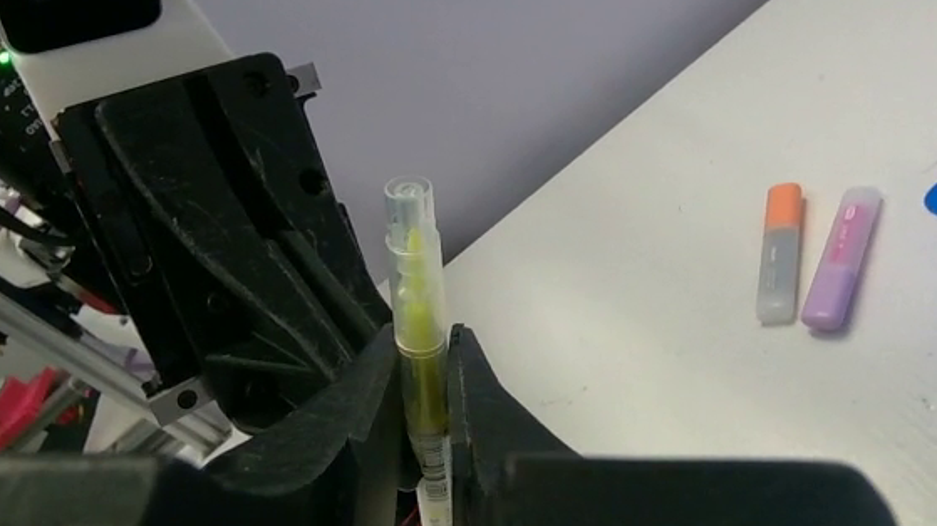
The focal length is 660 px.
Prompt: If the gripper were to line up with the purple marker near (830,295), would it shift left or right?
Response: right

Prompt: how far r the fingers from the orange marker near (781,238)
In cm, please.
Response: 39.5

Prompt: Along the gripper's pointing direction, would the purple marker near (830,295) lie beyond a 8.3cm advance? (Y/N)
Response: Y.

